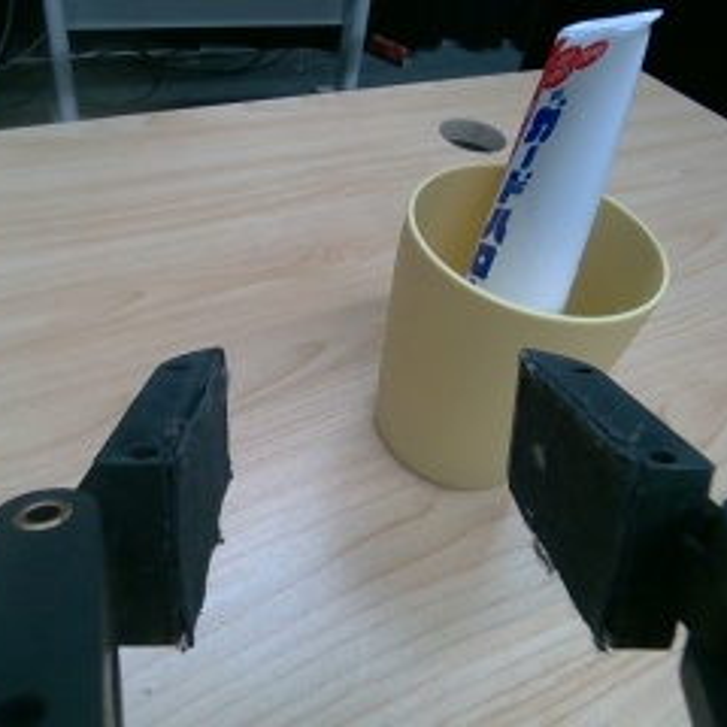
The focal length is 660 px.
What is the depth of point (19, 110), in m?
1.648
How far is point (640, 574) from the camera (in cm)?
7.4
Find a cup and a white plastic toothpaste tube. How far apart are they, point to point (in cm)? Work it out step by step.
Cup: at (458, 334), depth ≈ 20.3 cm
White plastic toothpaste tube: at (537, 225), depth ≈ 21.3 cm
Gap across the image ≈ 4.5 cm
Depth gap = 21.3 − 20.3 = 1.0 cm
Straight-line distance = √(gap across the image² + depth gap²) = √(4.5² + 1.0²) = 4.6 cm
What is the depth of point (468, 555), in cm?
24.3
